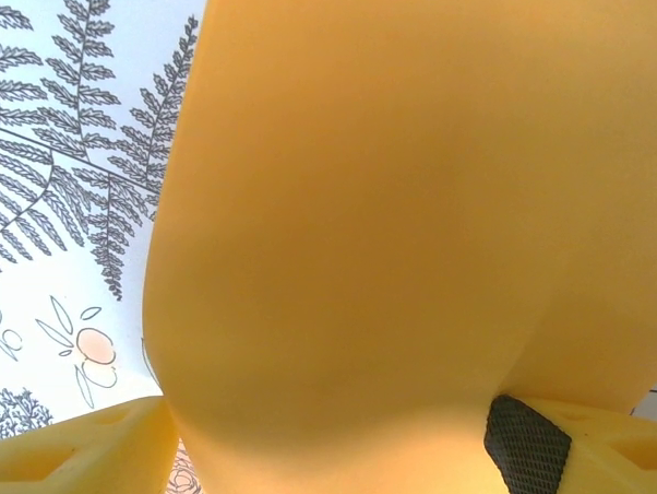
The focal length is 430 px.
How far does the camera sit from the spot at pixel <59, 145>? 9cm
I want to know how far the spot at pixel <549, 23> is from the camera. 6cm
If you measured from the camera, would the spot at pixel <382, 418> or the spot at pixel <307, 92> be closer? The spot at pixel <307, 92>
Please report the distance between the lens and the spot at pixel <391, 230>. 8cm
Estimate the camera's range to the spot at pixel <25, 367>. 11cm
Find the depth of the spot at pixel <44, 140>. 9cm
